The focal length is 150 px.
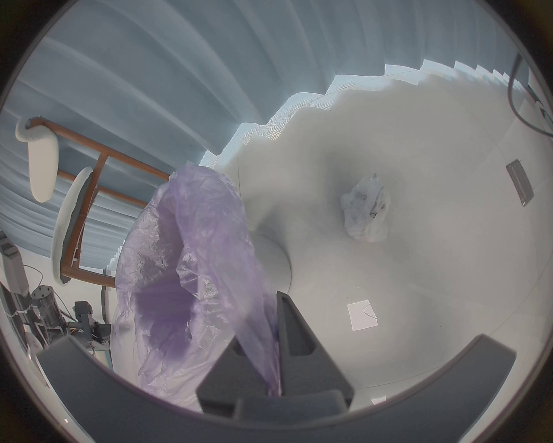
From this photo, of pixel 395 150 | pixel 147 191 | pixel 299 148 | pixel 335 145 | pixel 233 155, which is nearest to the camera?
pixel 395 150

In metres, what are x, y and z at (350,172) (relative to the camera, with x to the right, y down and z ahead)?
(0.177, -0.118, 0.329)

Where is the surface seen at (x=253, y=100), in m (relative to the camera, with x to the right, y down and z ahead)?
(-0.070, -0.374, 0.383)

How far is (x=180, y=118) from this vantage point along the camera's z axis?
1.201ft

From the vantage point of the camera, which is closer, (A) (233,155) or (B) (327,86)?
(B) (327,86)

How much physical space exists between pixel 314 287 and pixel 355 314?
10.1 cm

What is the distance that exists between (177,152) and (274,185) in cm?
45.3

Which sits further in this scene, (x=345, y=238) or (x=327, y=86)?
(x=327, y=86)

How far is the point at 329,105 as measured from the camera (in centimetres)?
41.4

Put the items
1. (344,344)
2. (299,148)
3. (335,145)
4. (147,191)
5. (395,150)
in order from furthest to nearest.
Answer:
(147,191) > (299,148) > (335,145) > (395,150) > (344,344)

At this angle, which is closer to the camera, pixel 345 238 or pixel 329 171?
pixel 345 238

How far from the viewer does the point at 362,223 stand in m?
0.238

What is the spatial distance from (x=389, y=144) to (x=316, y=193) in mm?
231

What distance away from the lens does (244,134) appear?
0.575 m

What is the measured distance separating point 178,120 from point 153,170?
0.792 ft

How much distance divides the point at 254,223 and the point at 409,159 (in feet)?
1.418

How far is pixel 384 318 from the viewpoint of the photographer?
21.9cm

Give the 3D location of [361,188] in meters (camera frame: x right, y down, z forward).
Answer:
(0.153, -0.060, 0.247)

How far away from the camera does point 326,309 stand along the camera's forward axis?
0.277 metres

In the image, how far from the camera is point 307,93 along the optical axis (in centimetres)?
43.3

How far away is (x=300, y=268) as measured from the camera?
328 mm

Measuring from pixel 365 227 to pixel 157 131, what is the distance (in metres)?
0.714

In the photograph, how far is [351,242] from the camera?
0.291 metres
